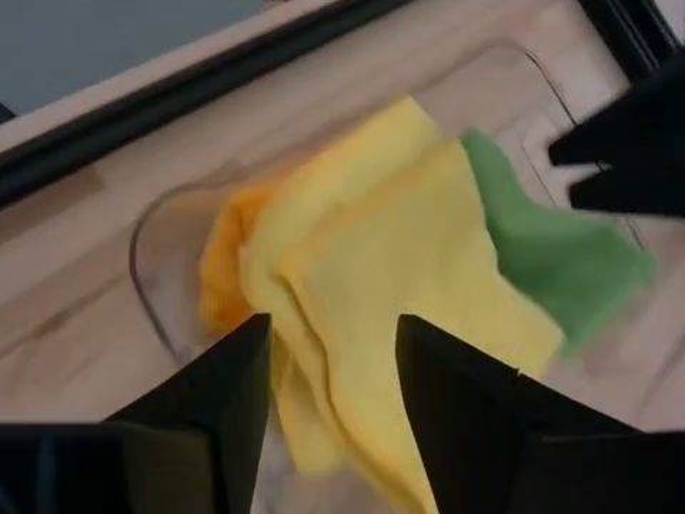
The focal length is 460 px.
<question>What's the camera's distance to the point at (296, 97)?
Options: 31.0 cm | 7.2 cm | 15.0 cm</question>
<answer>31.0 cm</answer>
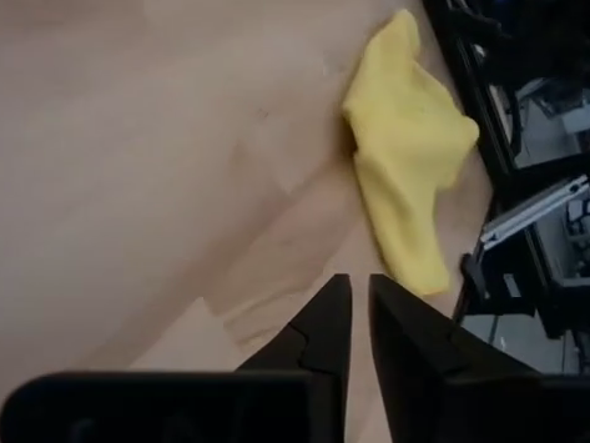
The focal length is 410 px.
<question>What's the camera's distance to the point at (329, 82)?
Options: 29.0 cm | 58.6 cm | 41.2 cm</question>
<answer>29.0 cm</answer>
